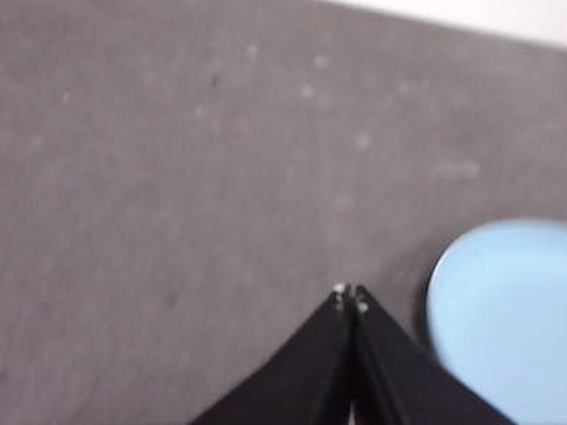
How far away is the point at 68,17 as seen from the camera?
566 mm

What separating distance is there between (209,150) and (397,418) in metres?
0.365

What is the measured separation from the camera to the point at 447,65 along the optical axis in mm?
664

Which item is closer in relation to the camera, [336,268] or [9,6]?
[336,268]

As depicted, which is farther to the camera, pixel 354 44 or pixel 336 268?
pixel 354 44

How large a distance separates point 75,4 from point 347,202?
0.343m

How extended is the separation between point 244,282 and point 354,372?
224 mm

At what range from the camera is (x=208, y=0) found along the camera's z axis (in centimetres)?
67.5

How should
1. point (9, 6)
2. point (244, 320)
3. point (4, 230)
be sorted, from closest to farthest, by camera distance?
point (244, 320) → point (4, 230) → point (9, 6)

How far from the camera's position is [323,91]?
21.58 inches

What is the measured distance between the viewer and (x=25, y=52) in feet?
1.636

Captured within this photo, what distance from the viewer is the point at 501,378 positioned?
1.016 ft

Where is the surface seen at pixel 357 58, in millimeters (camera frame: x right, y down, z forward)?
(73, -155, 628)

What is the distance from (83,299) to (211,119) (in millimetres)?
197

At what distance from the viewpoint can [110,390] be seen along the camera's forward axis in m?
0.272

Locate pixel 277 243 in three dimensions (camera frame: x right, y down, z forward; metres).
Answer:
(-0.003, 0.018, 0.366)

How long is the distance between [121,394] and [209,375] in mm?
36

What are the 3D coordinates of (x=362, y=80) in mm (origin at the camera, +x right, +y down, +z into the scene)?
(74, -123, 586)

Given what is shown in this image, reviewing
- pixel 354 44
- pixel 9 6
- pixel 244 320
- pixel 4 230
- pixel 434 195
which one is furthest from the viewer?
pixel 354 44

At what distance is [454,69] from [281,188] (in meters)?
0.334

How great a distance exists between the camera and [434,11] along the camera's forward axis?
773mm

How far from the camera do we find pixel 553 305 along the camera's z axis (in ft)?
1.183

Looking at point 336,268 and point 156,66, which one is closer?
point 336,268
